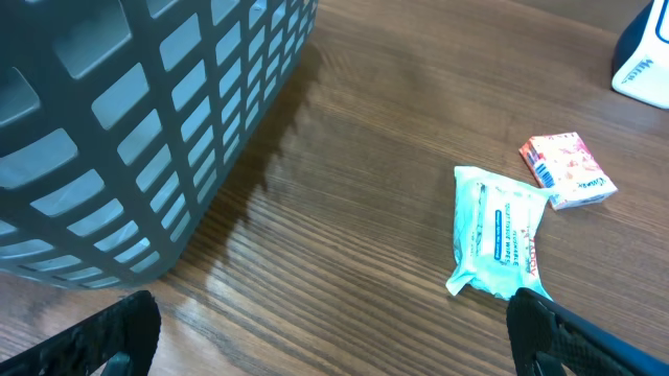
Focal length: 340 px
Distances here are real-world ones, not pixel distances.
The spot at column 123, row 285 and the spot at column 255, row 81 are 160 millimeters apart.
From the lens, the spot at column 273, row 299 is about 250 millimeters away.
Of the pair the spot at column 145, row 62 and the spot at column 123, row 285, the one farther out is the spot at column 123, row 285.
